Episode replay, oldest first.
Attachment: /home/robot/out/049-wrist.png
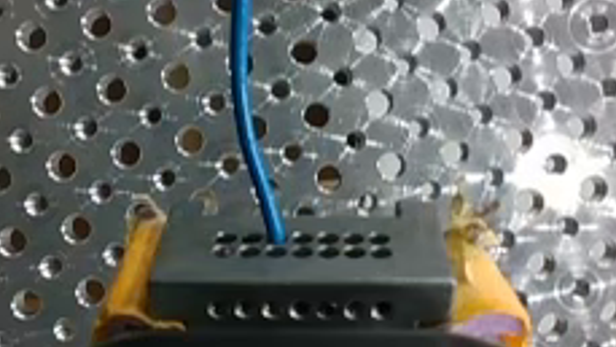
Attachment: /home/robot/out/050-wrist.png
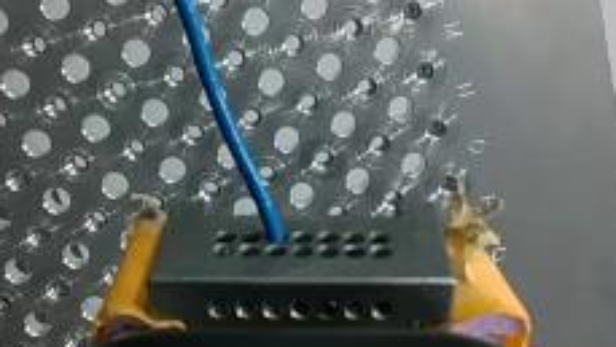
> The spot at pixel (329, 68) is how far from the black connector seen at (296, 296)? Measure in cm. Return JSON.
{"value_cm": 15.8}
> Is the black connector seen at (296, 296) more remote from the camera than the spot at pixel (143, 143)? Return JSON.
{"value": false}
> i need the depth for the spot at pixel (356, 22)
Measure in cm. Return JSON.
{"value_cm": 26.3}
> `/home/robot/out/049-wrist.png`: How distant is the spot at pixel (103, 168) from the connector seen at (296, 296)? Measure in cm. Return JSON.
{"value_cm": 15.6}
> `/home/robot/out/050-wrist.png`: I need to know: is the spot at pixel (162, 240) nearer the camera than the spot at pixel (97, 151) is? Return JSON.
{"value": true}
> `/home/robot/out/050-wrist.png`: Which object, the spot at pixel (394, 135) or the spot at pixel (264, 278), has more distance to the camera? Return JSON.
{"value": "spot at pixel (394, 135)"}
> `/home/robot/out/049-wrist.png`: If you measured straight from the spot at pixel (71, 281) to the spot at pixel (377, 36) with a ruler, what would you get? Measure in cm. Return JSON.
{"value_cm": 12.3}
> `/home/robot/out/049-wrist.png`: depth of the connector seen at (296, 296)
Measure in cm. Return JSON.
{"value_cm": 10.9}
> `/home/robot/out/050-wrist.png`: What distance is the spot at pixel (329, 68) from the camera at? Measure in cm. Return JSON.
{"value_cm": 26.5}
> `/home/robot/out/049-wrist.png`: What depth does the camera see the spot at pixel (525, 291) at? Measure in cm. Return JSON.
{"value_cm": 25.7}
